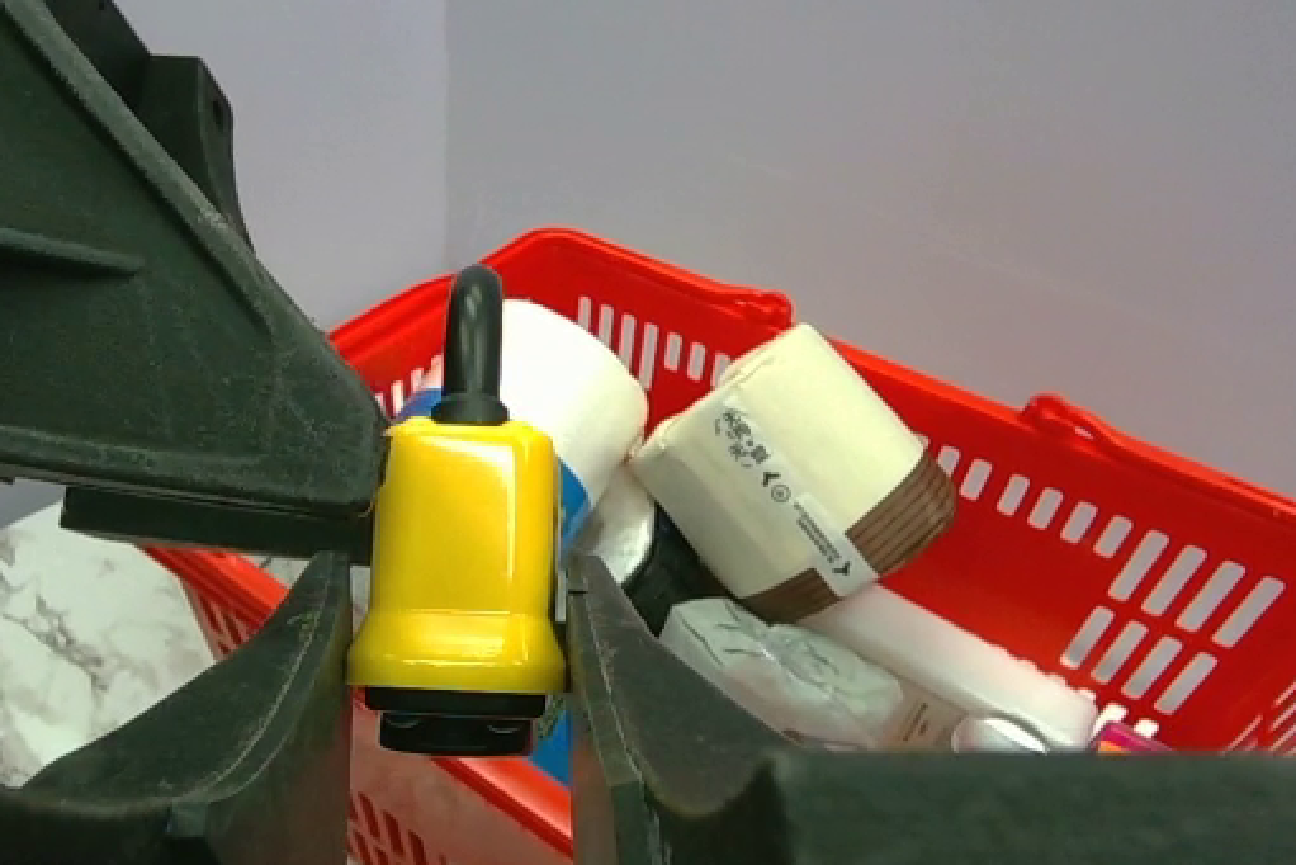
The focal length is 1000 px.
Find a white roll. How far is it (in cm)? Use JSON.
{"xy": [792, 478], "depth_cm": 43.9}
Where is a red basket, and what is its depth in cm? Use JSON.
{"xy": [1137, 572], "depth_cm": 46.6}
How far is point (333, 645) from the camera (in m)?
0.116
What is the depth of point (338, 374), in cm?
11.0
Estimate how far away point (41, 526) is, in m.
0.726
